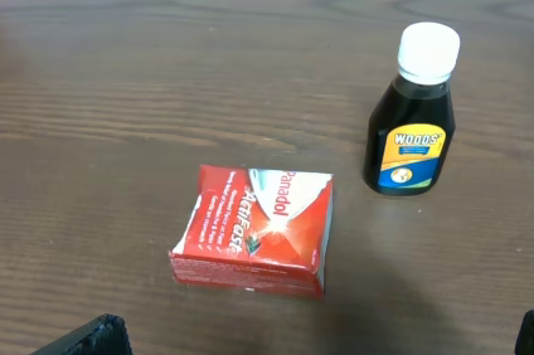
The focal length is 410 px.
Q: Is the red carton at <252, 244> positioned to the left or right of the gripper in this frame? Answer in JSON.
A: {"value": "left"}
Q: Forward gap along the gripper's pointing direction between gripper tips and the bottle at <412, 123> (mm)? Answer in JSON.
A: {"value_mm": 158}
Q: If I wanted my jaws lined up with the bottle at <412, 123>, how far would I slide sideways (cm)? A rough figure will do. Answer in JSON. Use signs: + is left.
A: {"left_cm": -6}
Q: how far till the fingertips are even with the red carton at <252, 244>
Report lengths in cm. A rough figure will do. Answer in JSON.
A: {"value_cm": 11}
